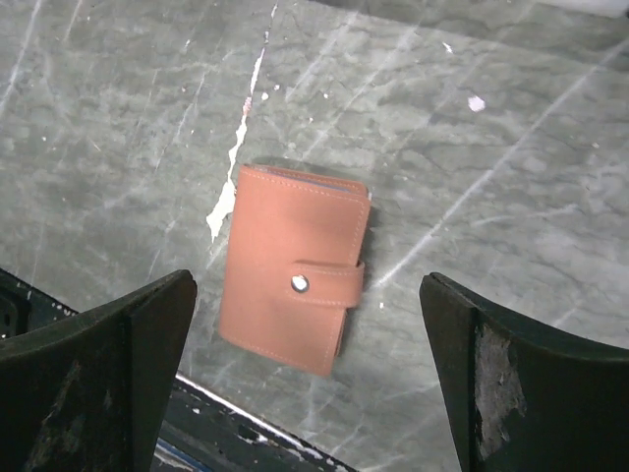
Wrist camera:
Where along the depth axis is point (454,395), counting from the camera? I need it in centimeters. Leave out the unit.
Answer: 11.3
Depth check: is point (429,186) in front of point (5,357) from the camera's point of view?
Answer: No.
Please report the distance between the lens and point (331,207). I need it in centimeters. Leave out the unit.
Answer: 19.6
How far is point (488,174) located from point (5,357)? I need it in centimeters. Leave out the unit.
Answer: 19.0
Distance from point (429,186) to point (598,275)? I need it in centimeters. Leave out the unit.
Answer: 8.9
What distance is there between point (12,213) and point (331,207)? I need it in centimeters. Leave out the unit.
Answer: 26.5
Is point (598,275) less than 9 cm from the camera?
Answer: No.
